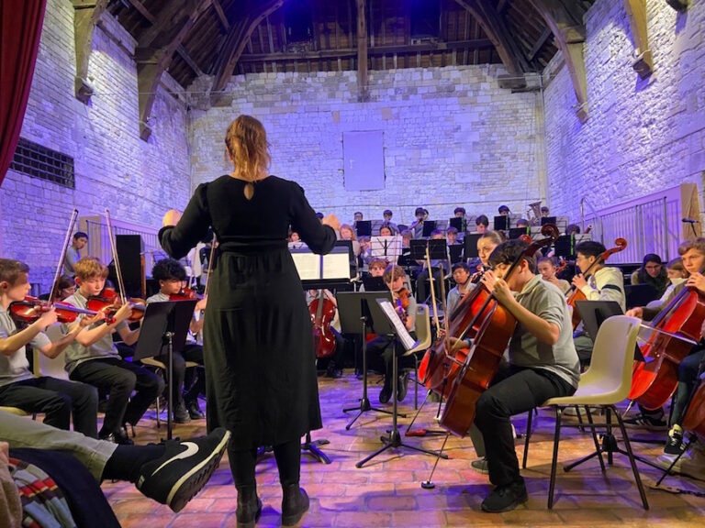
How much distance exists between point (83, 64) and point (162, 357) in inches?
288

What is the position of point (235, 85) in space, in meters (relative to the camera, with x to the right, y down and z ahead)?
(-3.37, -5.14, 14.94)

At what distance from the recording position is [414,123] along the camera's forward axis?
48.0 ft

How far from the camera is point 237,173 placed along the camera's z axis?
7.06 ft

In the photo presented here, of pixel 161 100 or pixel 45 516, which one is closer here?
pixel 45 516

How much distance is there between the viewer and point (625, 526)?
89.1 inches

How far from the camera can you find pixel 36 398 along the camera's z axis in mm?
2922

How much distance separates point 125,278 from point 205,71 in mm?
9538

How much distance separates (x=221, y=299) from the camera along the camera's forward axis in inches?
83.5

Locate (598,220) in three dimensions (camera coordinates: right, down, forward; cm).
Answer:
(527, -94, 1114)

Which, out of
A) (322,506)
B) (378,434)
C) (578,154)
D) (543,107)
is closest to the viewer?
(322,506)

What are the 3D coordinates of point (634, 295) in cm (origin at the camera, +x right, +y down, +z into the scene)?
(293, 33, 539)

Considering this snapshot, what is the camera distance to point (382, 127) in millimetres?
14688

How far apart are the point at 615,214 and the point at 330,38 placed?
29.5 ft

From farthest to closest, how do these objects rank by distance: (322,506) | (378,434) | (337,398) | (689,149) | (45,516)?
1. (689,149)
2. (337,398)
3. (378,434)
4. (322,506)
5. (45,516)

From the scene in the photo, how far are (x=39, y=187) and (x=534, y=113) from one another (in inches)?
480

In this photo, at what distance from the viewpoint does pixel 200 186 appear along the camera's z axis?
7.03 ft

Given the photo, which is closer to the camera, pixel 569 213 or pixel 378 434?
pixel 378 434

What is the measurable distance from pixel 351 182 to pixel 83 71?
7.34 metres

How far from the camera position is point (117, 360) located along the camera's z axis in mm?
3779

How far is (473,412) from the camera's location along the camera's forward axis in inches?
102

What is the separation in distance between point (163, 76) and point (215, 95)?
1733 millimetres

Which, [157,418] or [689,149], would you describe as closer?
[157,418]
